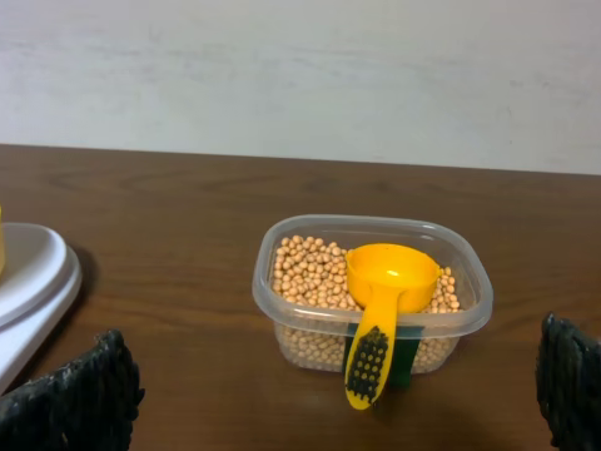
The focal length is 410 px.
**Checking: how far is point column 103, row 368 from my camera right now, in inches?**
3.4

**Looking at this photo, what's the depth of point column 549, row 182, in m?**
0.587

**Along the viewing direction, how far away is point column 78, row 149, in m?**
0.612

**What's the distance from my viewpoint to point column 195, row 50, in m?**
0.536

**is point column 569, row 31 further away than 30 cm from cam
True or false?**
true

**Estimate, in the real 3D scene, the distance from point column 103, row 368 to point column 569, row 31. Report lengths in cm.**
64.2

